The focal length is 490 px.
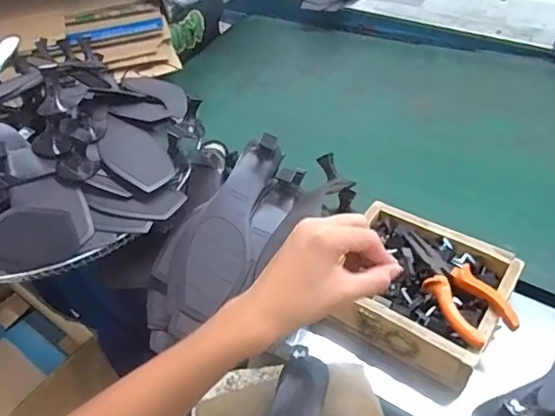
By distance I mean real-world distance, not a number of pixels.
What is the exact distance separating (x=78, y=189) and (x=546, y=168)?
2.178ft

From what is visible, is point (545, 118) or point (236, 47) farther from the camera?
point (236, 47)

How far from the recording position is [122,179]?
2.045 ft

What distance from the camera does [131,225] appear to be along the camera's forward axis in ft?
1.98

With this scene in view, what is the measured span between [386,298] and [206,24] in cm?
85.6

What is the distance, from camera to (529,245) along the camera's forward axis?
0.69m

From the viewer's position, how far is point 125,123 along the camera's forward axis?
0.68 metres

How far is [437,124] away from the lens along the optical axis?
0.84 meters

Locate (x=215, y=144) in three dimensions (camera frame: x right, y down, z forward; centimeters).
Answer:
(-9.2, -9.4, 72.7)

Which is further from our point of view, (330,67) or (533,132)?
(330,67)

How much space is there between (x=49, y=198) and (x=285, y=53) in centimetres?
68.1

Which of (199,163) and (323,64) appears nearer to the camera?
(199,163)

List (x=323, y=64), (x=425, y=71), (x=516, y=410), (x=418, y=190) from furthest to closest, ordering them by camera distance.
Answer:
(x=323, y=64) → (x=425, y=71) → (x=418, y=190) → (x=516, y=410)

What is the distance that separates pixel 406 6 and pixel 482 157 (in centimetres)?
50.1

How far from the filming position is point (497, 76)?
893 mm

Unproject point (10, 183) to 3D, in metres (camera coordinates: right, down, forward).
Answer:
(-0.327, -0.030, 0.597)

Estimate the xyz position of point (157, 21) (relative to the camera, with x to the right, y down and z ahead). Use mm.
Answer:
(-246, -383, 1007)

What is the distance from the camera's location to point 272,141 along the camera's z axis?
60.3 cm

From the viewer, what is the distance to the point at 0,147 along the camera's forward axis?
569mm

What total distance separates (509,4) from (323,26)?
0.41 meters

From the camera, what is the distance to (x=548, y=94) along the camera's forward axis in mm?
844

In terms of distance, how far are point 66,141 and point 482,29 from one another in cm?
84.4

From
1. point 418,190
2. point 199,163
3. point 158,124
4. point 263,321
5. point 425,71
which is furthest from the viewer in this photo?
point 425,71
